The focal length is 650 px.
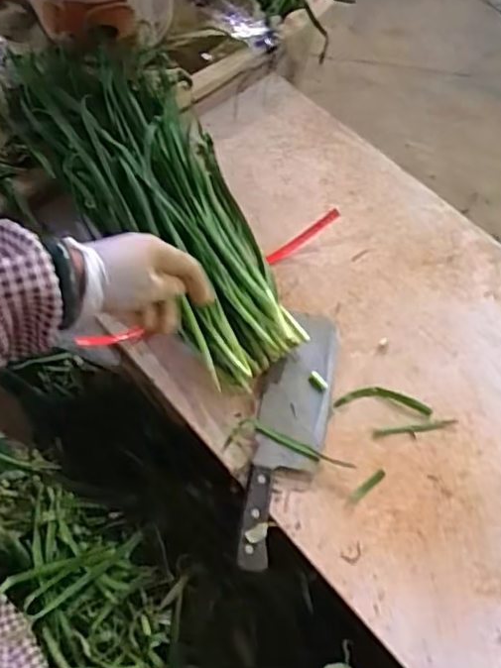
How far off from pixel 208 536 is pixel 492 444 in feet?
1.016

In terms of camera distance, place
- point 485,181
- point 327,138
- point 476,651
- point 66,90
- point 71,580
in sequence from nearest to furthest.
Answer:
point 476,651
point 71,580
point 66,90
point 327,138
point 485,181

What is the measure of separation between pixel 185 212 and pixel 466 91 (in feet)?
2.624

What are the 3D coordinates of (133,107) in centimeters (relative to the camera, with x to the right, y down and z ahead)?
(-13.7, -26.6, 73.9)

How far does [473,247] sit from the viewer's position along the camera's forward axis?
0.758 meters

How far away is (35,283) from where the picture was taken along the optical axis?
0.439m

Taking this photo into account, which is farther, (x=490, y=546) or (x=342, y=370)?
(x=342, y=370)

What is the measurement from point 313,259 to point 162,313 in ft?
0.788

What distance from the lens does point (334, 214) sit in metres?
0.743

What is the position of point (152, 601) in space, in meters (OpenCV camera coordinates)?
(-0.101, 0.271, 0.679)

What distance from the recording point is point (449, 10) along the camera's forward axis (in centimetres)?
129.2

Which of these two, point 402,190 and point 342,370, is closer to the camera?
point 342,370

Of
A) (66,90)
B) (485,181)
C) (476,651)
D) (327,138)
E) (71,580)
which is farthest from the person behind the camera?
(485,181)

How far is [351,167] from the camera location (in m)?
0.807

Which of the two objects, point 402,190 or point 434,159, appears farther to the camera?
point 434,159

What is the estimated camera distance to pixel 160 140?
741mm

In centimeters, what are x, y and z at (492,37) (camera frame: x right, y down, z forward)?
(48.2, -59.2, 128.2)

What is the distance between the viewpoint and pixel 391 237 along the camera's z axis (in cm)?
76.7

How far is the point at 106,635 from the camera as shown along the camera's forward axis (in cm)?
65.5

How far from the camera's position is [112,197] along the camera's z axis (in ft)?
2.361

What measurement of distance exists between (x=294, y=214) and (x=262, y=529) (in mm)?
357

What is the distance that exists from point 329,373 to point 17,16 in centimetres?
59.2

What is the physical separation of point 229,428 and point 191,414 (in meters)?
0.043
